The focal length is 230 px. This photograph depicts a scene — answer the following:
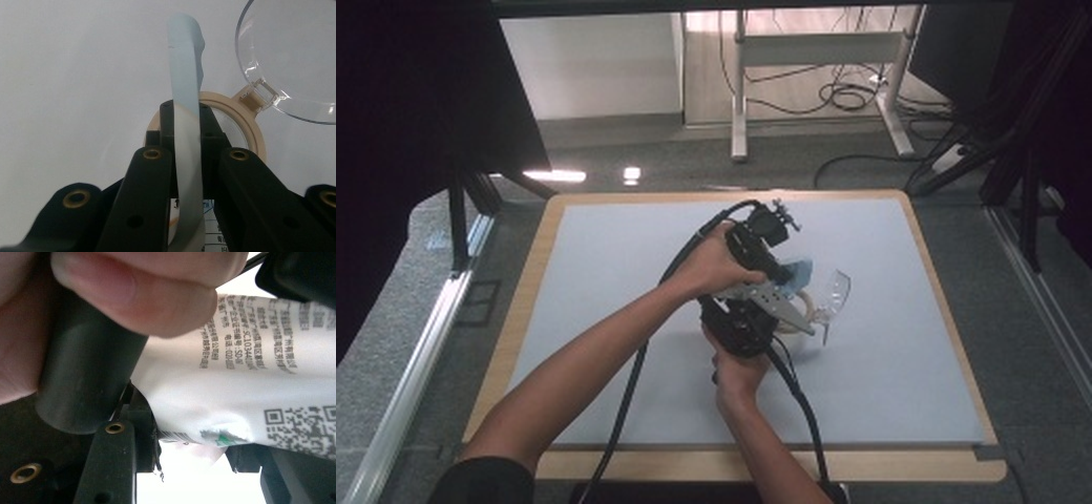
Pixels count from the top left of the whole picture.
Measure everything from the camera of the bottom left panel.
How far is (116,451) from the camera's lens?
2.53 inches

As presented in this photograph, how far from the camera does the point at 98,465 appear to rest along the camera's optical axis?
2.33 inches

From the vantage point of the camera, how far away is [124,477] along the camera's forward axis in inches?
2.19

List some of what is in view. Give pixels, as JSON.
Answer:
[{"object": "QR code", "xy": [310, 434]}]

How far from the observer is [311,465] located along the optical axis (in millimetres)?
60

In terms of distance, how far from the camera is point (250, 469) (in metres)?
0.080

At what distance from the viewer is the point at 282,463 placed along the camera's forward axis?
0.206ft

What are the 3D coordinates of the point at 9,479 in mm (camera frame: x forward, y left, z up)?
(57, 40, -26)

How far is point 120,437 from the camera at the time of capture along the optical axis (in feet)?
0.232

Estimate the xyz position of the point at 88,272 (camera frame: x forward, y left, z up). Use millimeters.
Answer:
(45, 16, 21)

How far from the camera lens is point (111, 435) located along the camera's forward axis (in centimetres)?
7.4
